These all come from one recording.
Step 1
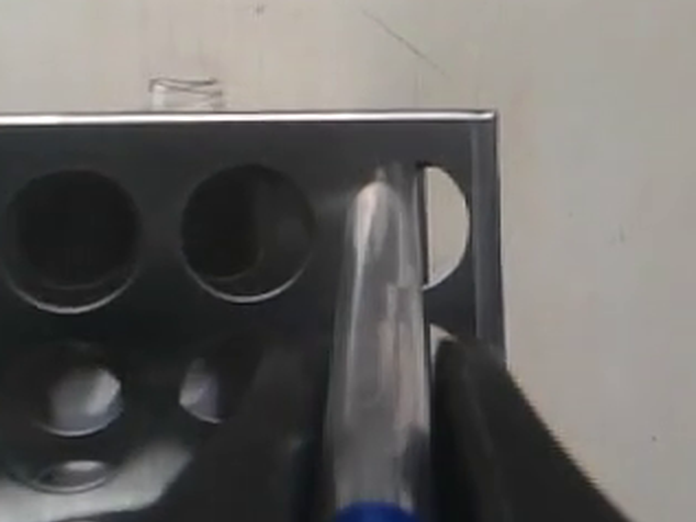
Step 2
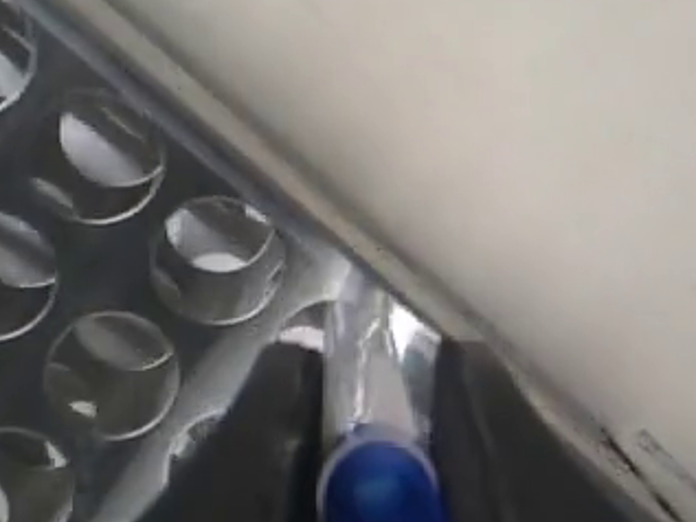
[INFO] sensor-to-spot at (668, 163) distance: 10.8 inches
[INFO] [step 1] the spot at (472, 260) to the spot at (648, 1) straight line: 5.3 inches
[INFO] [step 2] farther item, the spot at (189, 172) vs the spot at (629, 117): the spot at (629, 117)
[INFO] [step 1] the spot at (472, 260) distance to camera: 7.1 inches
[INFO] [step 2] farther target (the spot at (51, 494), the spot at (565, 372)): the spot at (565, 372)
